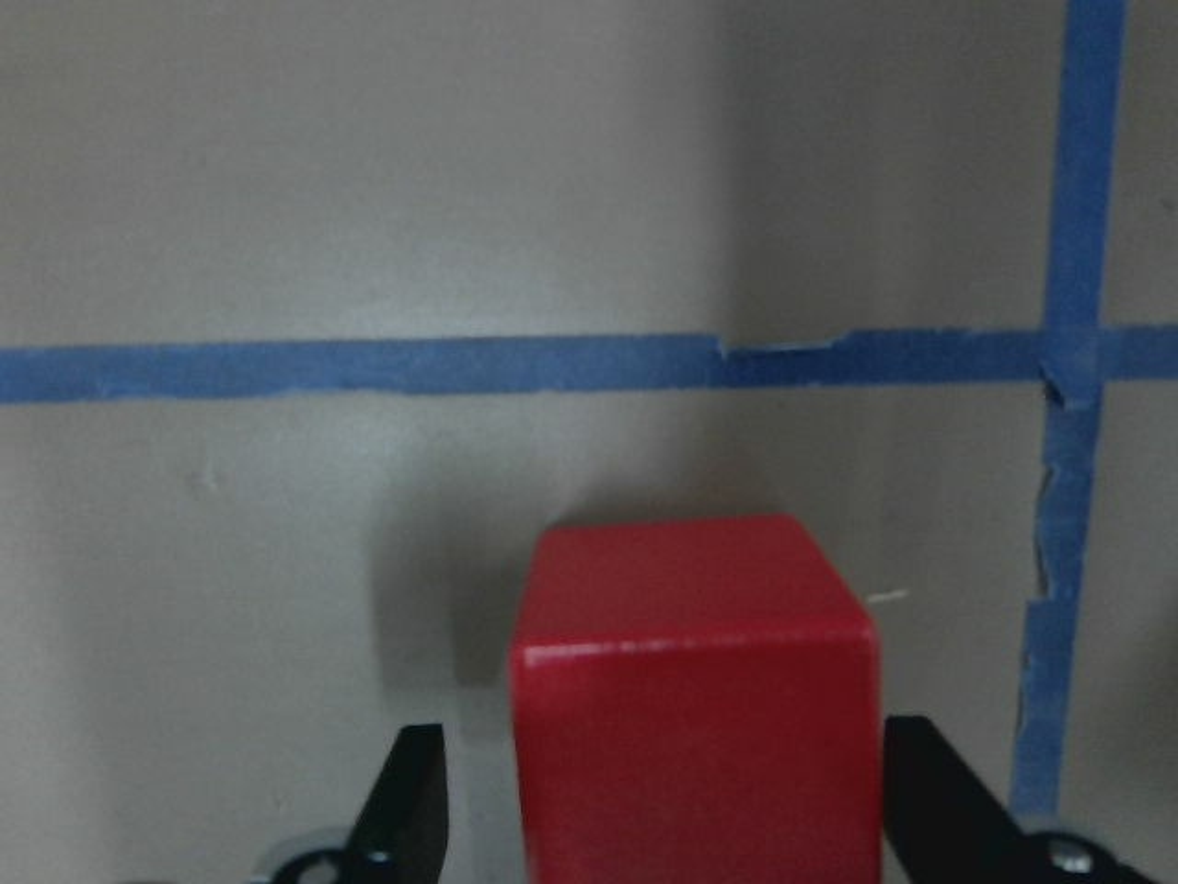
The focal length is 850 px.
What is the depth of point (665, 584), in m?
0.129
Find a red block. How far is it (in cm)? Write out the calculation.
Location: (696, 671)
Opposite edges: (514, 699), (877, 699)
Apparent size = 877 − 514 = 363 px
Actual size ≈ 4.8 cm
Depth = focal length × actual size ÷ apparent size = 850 × 4.8 ÷ 363 = 11.2 cm
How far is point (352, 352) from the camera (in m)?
0.152
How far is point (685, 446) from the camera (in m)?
0.156
